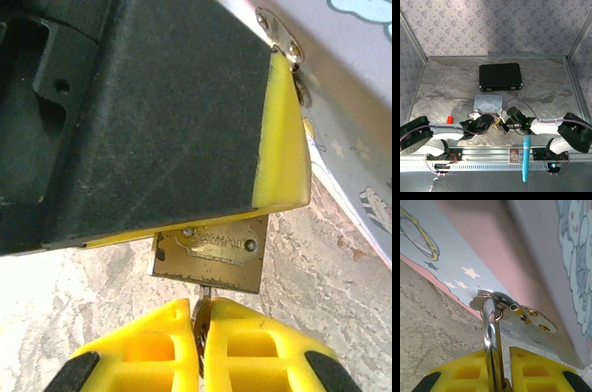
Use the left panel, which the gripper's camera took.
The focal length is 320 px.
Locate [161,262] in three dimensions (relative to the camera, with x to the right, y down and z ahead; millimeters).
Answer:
(-8, 16, 77)

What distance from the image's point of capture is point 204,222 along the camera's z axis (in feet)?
0.205

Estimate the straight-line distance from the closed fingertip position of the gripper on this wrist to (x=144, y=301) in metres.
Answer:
0.058

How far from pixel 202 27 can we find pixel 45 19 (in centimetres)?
2.8

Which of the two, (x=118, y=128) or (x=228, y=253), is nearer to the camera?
(x=118, y=128)

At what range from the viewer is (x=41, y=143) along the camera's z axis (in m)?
0.056

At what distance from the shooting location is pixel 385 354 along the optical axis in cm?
10.7

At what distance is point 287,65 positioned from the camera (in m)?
0.067

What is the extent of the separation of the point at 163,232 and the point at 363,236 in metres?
0.086

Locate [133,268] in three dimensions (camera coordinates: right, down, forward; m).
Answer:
(-0.030, 0.035, 0.153)

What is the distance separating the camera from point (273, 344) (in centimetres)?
6.8

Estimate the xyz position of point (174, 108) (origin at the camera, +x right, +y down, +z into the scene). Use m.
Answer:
(-0.004, -0.015, 0.056)

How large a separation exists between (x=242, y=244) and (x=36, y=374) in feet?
0.426

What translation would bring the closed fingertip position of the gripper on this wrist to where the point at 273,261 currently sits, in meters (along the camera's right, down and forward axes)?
(0.030, -0.008, 0.039)

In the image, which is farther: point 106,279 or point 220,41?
point 106,279

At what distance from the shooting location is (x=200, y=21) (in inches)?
2.42

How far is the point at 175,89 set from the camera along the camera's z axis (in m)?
0.057

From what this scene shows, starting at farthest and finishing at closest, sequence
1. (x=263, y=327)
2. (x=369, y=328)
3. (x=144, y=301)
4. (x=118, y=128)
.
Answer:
(x=144, y=301), (x=369, y=328), (x=263, y=327), (x=118, y=128)

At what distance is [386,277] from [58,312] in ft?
0.483

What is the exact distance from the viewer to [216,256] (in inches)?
3.19

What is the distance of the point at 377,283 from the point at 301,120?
0.262 feet

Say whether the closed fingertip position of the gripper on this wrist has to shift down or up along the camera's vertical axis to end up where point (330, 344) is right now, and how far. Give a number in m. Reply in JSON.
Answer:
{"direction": "down", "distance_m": 0.018}

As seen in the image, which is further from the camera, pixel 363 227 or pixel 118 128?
pixel 363 227

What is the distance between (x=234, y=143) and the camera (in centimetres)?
6.0

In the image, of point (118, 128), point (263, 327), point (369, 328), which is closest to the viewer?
point (118, 128)

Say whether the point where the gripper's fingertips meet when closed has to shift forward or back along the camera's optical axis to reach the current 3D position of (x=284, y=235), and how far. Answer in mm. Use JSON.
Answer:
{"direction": "forward", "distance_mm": 41}

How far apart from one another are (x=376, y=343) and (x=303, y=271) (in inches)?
1.33
